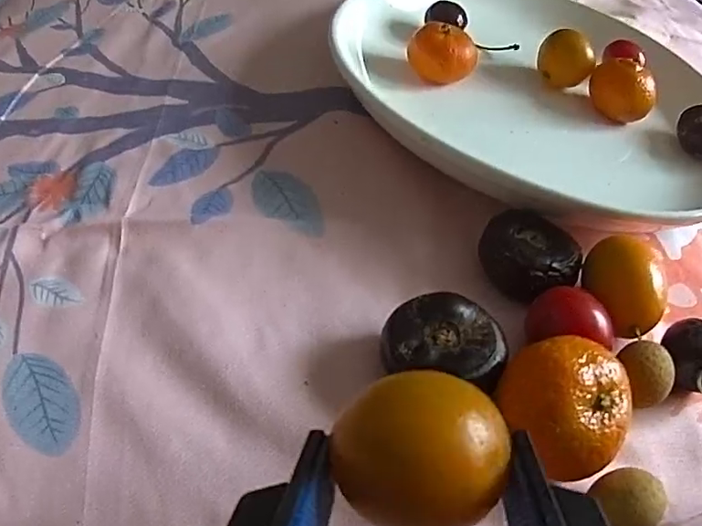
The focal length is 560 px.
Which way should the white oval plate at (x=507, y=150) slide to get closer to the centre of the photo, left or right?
Left.
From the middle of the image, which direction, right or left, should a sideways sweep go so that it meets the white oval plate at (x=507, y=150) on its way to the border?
Right.
